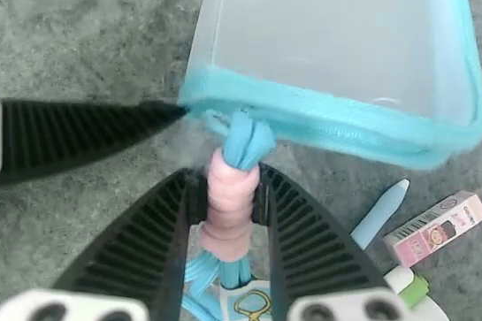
sensor-to-blue pen at (380, 217) distance - 23.5 centimetres
the pink box at (436, 226) major axis length - 5.9 centimetres
direct distance the blue pen at (380, 217)–the pink box at (436, 226) - 3.1 centimetres
distance camera to the pink box at (436, 226) - 22.9 centimetres
